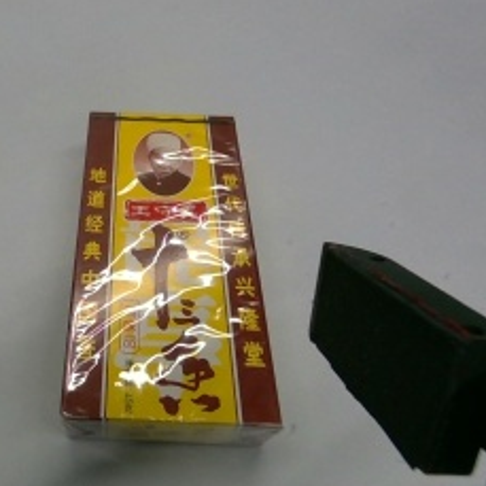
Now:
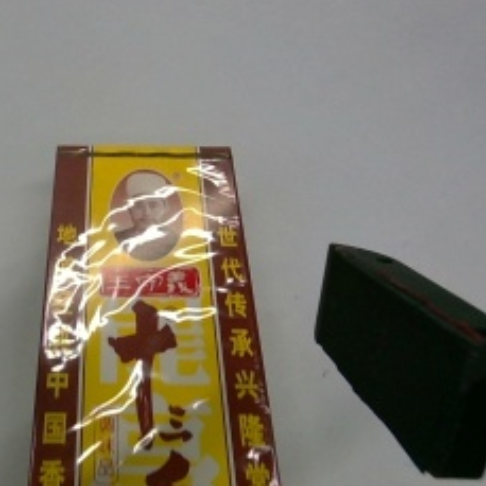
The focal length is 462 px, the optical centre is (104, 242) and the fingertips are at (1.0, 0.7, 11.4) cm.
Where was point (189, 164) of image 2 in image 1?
[199, 127]
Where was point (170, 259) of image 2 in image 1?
[183, 196]
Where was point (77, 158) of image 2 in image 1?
[106, 120]
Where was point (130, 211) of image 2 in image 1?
[150, 160]
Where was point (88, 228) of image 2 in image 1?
[115, 174]
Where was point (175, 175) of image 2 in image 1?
[187, 135]
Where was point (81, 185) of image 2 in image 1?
[110, 141]
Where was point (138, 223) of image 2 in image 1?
[157, 169]
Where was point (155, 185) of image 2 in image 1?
[171, 142]
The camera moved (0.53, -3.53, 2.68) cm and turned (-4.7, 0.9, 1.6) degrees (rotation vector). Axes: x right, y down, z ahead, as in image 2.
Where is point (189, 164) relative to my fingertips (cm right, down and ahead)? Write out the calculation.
In image 1: (199, 127)
Lens distortion: small
Corrected for the turn = (199, 127) rotated by (4.7, -0.9, -1.6) degrees = (190, 84)
Shift in y = 84 - 164 = -80 px
Pixels from centre = 84 - 242 = -158 px
Depth = (focal length * move down - pixels from centre * move ahead) / shift = (462 * (-3.53) - (-158) * 2.68) / (-80) = (-1630.86 - (-423.44)) / (-80) = -1207.42 / (-80) = 15.1 cm
Right of the camera = (x - centre x) * depth / focal length = (189 - 104) * 15.1 / 462 = 2.8 cm
Down from the camera = (y - centre y) * depth / focal length = (164 - 242) * 15.1 / 462 = -2.5 cm
Offset = (right, down, depth) - fingertips = (2.8, -2.5, 15.1) - (1.0, 0.7, 11.4) = (1.8, -3.2, 3.7) cm
Between the fingers? no
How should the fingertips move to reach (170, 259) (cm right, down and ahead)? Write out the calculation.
In image 1: (183, 196)
Lens distortion: small
Corrected for the turn = (183, 196) rotated by (4.7, -0.9, -1.6) degrees = (175, 155)
Shift in y = 155 - 259 = -104 px
Pixels from centre = 155 - 242 = -87 px
Depth = (focal length * move down - pixels from centre * move ahead) / shift = (462 * (-3.53) - (-87) * 2.68) / (-104) = (-1630.86 - (-233.16)) / (-104) = -1397.7 / (-104) = 13.4 cm
Right of the camera = (x - centre x) * depth / focal length = (170 - 104) * 13.4 / 462 = 1.9 cm
Down from the camera = (y - centre y) * depth / focal length = (259 - 242) * 13.4 / 462 = 0.5 cm
Offset = (right, down, depth) - fingertips = (1.9, 0.5, 13.4) - (1.0, 0.7, 11.4) = (0.9, -0.2, 2.0) cm
Between the fingers? no
